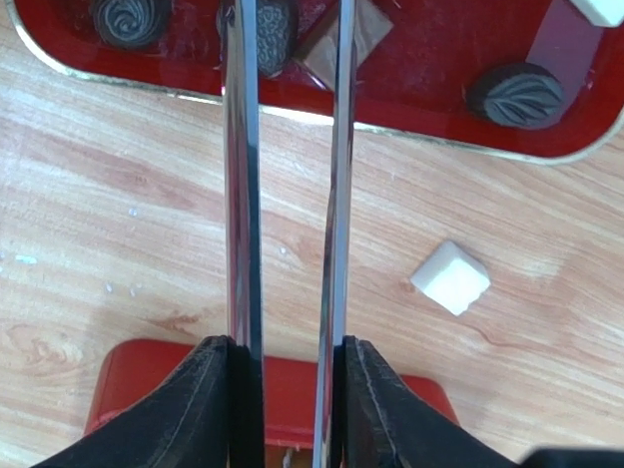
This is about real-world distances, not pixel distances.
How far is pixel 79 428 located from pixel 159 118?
0.172 metres

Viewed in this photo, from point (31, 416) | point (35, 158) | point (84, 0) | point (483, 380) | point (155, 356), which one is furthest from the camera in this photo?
point (483, 380)

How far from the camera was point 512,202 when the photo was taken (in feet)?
0.989

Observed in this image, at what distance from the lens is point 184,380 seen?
0.110 metres

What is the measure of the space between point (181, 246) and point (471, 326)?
0.151 meters

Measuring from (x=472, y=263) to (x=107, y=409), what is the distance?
0.575ft

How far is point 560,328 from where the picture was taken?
13.23 inches

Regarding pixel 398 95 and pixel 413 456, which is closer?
pixel 413 456

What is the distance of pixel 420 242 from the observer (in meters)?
0.304

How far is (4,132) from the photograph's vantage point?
258 mm

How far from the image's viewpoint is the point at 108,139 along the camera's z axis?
26.5cm

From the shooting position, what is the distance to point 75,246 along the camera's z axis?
283 mm

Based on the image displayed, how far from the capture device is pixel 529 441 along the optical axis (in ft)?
1.212

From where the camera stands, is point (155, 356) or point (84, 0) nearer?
point (84, 0)

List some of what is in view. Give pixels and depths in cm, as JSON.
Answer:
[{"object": "dark chocolate", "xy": [275, 27], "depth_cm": 23.6}, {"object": "dark swirl", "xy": [131, 8], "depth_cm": 22.7}, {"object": "dark red tray", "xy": [102, 69], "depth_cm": 23.6}]

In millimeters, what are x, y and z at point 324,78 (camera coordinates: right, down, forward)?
(5, -59, 249)

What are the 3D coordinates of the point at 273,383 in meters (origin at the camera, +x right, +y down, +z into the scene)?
(-0.019, 0.072, 0.303)

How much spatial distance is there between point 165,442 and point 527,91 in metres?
0.222
